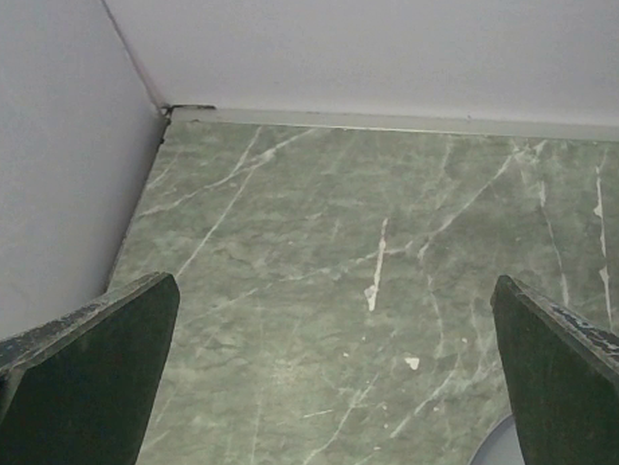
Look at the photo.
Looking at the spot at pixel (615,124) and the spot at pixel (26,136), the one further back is the spot at pixel (615,124).
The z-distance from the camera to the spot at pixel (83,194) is 61.5 centimeters.
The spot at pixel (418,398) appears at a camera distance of 52.1 centimeters.
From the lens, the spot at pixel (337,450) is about 51.1 centimeters away.
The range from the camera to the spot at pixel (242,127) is 71.0 centimeters.
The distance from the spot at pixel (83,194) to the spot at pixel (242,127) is 19.9 centimeters.
